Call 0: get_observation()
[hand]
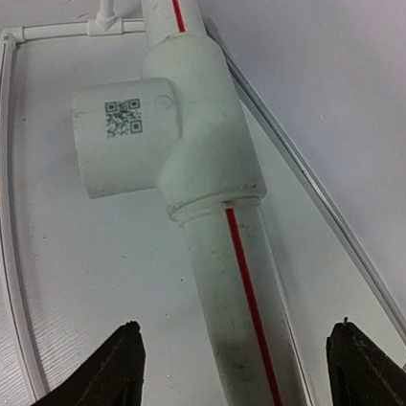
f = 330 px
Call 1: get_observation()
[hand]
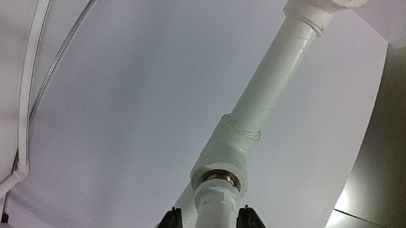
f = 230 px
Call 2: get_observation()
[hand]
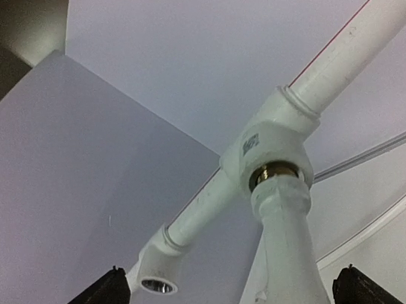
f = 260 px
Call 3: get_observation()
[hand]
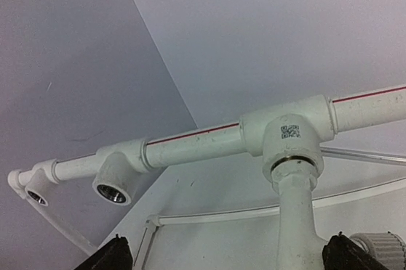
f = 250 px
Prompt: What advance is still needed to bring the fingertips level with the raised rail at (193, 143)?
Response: around 4.2 inches

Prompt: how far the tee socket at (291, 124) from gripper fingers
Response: around 3.5 inches

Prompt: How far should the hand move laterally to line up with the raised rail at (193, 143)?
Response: left by 1.1 inches

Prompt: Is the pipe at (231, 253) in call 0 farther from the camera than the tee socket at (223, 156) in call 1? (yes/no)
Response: no

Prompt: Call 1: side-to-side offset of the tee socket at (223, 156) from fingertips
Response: right by 0.3 inches

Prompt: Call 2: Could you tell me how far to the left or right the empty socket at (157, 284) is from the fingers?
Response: left by 2.7 inches

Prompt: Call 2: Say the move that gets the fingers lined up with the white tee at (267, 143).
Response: right by 0.6 inches, then up by 1.6 inches

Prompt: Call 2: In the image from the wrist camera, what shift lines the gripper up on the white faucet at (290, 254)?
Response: right by 0.7 inches, then up by 0.9 inches

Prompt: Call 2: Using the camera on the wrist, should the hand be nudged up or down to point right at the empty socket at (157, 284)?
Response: down

